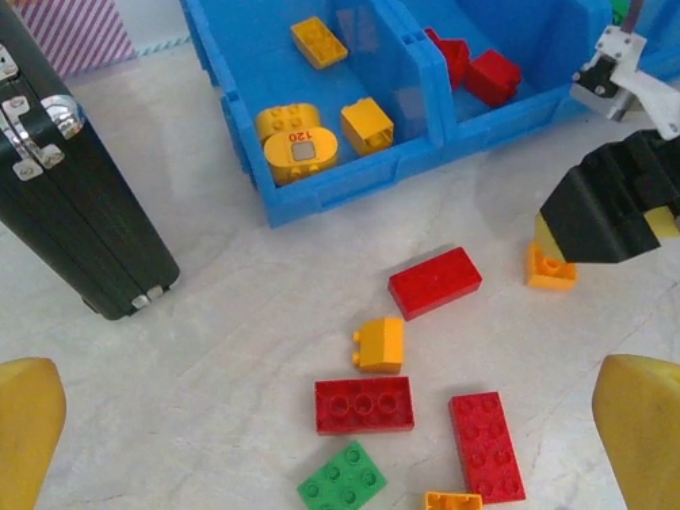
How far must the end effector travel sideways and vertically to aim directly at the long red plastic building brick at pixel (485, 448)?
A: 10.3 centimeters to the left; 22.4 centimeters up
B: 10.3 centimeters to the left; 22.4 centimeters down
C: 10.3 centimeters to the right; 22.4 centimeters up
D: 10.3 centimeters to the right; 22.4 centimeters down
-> D
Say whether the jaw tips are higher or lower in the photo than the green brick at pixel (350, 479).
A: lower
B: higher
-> B
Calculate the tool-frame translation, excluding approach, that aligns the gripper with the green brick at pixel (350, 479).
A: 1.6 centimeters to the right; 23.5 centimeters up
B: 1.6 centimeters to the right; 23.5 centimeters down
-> B
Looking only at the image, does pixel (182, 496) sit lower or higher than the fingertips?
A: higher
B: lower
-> B
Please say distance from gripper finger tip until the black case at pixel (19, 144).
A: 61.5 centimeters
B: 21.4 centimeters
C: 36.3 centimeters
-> B
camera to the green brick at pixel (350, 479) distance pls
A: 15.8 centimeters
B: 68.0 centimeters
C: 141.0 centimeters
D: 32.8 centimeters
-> D
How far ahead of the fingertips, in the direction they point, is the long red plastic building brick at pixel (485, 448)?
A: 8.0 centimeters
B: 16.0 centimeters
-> B
